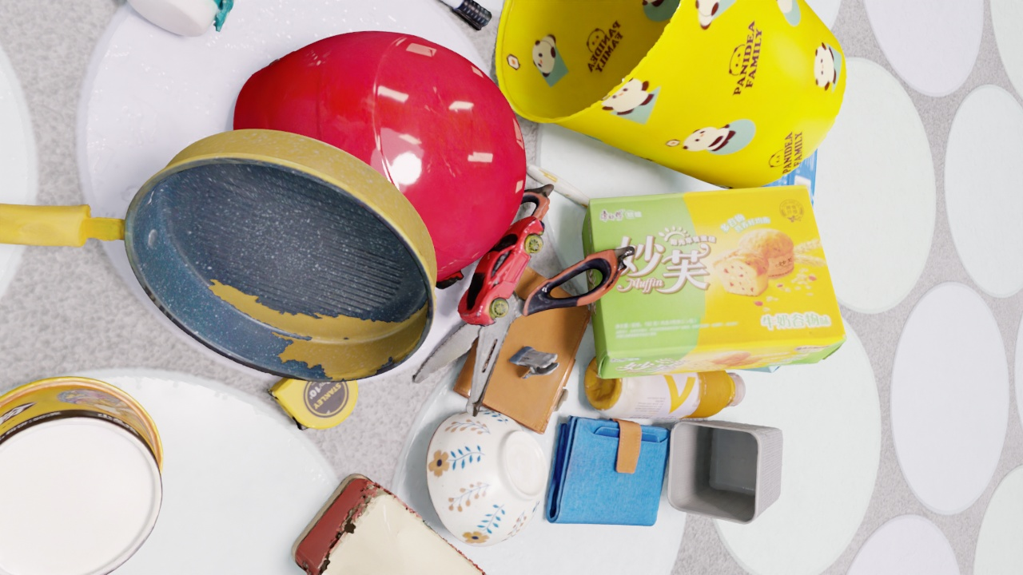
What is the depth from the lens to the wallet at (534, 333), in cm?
67.4
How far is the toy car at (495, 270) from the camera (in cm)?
61.1
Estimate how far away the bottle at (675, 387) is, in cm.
74.6
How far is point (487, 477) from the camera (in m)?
0.580
